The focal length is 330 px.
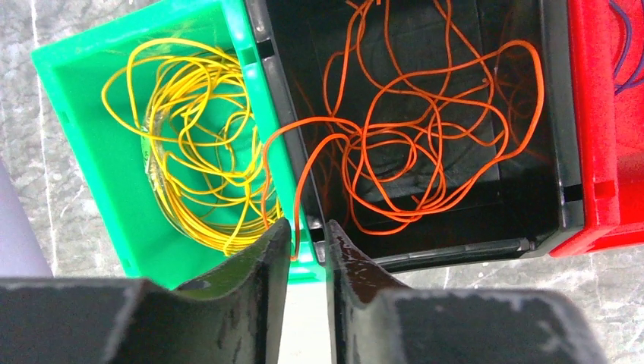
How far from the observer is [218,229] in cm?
23.2

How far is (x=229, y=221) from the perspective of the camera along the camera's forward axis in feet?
0.797

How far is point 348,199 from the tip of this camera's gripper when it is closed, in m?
0.060

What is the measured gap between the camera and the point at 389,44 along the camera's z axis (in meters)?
0.200

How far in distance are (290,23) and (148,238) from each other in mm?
154

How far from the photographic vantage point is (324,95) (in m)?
0.202

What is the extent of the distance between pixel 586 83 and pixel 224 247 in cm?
21.4

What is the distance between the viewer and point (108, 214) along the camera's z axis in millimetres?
188

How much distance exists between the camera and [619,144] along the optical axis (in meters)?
0.191

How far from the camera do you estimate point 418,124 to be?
207 millimetres

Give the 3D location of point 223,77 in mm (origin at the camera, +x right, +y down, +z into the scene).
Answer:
(-59, -65, 198)

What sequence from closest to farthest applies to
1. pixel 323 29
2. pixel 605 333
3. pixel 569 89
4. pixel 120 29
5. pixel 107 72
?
pixel 569 89
pixel 120 29
pixel 107 72
pixel 323 29
pixel 605 333

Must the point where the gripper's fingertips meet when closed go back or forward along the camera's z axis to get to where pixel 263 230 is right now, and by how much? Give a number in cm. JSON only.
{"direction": "forward", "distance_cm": 8.7}

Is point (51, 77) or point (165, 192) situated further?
point (165, 192)

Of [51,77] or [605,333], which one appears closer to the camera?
[51,77]

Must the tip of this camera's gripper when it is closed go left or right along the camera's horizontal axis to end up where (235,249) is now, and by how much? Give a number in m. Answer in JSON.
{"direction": "left", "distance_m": 0.055}

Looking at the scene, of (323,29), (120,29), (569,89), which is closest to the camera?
(569,89)

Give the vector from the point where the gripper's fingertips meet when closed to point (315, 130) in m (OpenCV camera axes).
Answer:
(0.003, -0.044, 0.015)

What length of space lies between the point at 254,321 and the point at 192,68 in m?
0.186

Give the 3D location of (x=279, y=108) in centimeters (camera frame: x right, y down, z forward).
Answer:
(-1.9, -3.4, 14.9)

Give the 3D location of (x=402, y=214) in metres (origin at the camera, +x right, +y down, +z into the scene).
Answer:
(0.046, 0.018, 0.187)

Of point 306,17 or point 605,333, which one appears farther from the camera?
point 605,333

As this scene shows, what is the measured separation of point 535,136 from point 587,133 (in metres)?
0.020

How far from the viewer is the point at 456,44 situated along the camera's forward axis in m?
0.192

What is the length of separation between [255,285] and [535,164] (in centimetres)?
14.1

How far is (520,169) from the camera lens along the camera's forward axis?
17.0 centimetres
